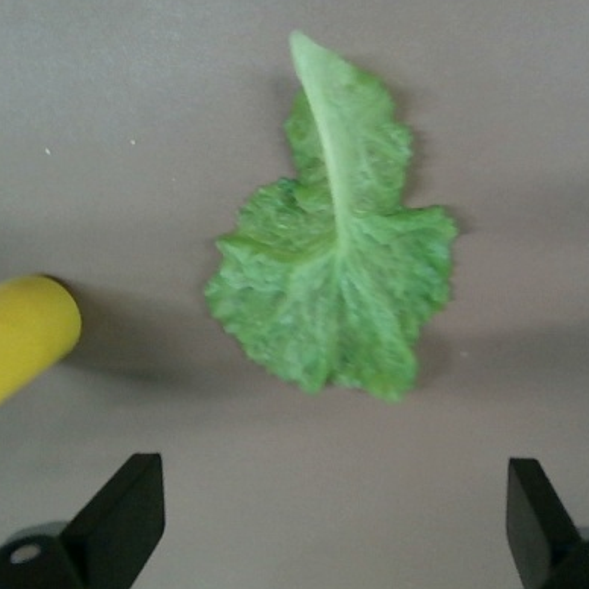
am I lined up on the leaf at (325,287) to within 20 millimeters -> No.
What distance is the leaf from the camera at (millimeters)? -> 276 millimeters.
